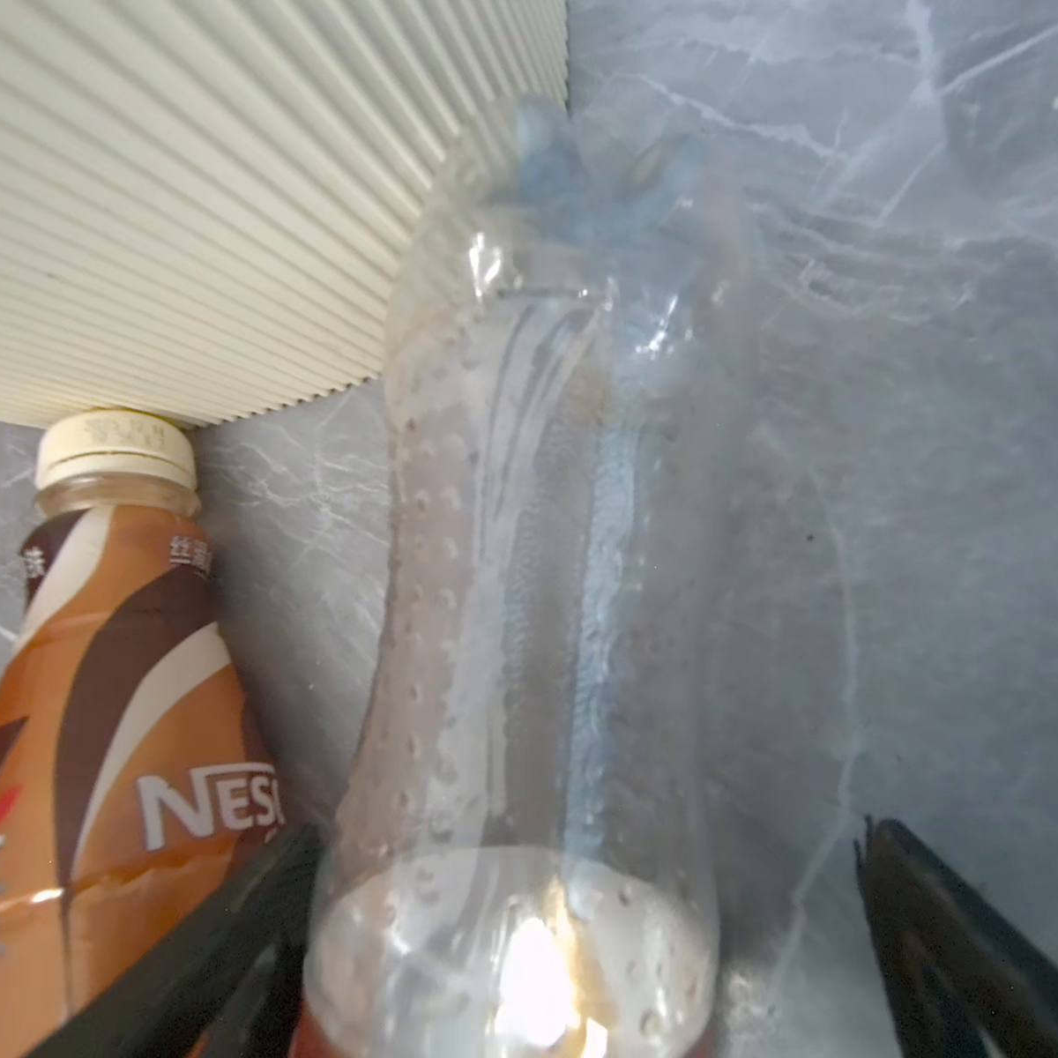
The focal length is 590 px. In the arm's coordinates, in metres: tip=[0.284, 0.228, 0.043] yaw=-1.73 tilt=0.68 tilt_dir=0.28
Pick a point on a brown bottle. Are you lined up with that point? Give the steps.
Brown bottle: pixel (115, 802)
Spot straight below the gripper: (634, 793)
Offset right in the image: about -0.084 m
Offset up in the image: about 0.004 m
Image right, in the arm's axes = (cos(yaw), sin(yaw)) = (cos(-1.73), sin(-1.73)) = (-0.159, -0.987)
Image up, in the arm's axes = (-sin(yaw), cos(yaw)) = (0.987, -0.159)
Move = offset right * image right + offset up * image up = -0.084 * (-0.159, -0.987) + 0.004 * (0.987, -0.159) = (0.017, 0.082) m
Target = tip + move = (0.284, 0.228) + (0.017, 0.082) = (0.301, 0.310) m
Distance to move = sqrt(0.017^2 + 0.082^2) = 0.084 m
Lined up (within 0.02 m)? 0.084 >= 0.02, so no
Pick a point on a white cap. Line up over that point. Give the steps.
White cap: pixel (97, 443)
Spot straight below the gripper: (634, 793)
Offset right in the image: about -0.124 m
Offset up in the image: about 0.073 m
Image right, in the arm's axes = (cos(yaw), sin(yaw)) = (cos(-1.73), sin(-1.73)) = (-0.159, -0.987)
Image up, in the arm's axes = (-sin(yaw), cos(yaw)) = (0.987, -0.159)
Move = offset right * image right + offset up * image up = -0.124 * (-0.159, -0.987) + 0.073 * (0.987, -0.159) = (0.092, 0.111) m
Target = tip + move = (0.284, 0.228) + (0.092, 0.111) = (0.376, 0.339) m
Distance to move = sqrt(0.092^2 + 0.111^2) = 0.144 m
Lined up before moving (within 0.02 m)? 0.144 >= 0.02, so no
